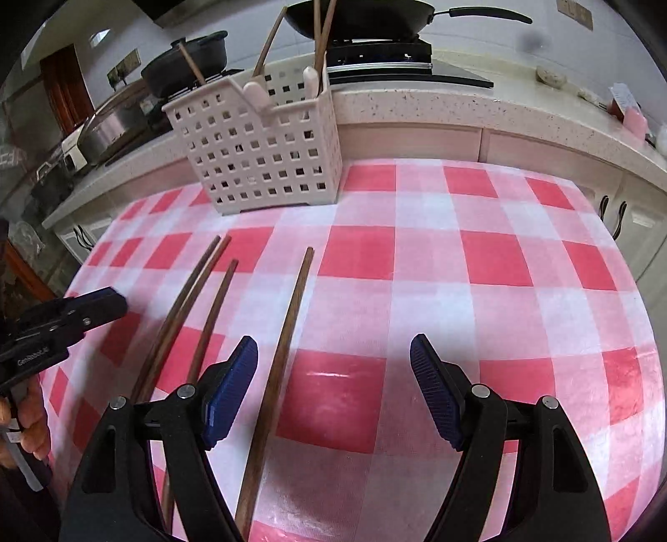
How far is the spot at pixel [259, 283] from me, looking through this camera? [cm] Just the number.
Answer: 19.8
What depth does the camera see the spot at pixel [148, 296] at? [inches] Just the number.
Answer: 8.5
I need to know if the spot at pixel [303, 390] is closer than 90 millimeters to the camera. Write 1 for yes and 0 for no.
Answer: 0
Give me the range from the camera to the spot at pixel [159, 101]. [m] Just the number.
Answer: 0.431
